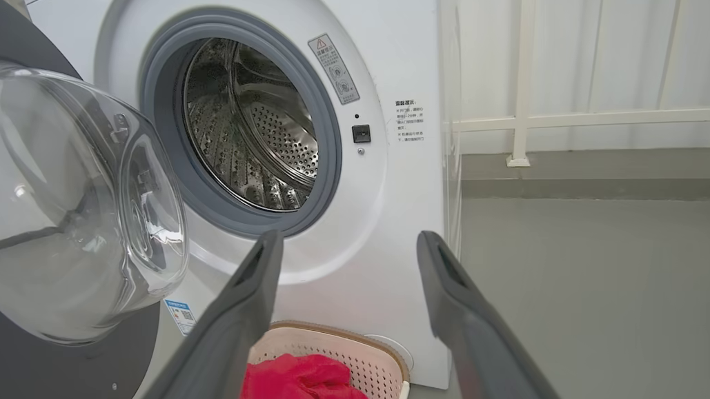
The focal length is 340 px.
Quick one: depth of the surface at (244, 39)? No need to be exact. Don't use digits.
Answer: forty-three centimetres
camera to the surface at (376, 103) distance pls
No need to be exact. Don't use digits.
Answer: forty-one centimetres
Say the depth of the surface at (639, 227). No need to be exact. Don't use digits.
Answer: ninety-nine centimetres
If I'm looking through this camera, how far away is the surface at (663, 125)? No need to be exact. Don't use digits.
Answer: one hundred twenty-four centimetres
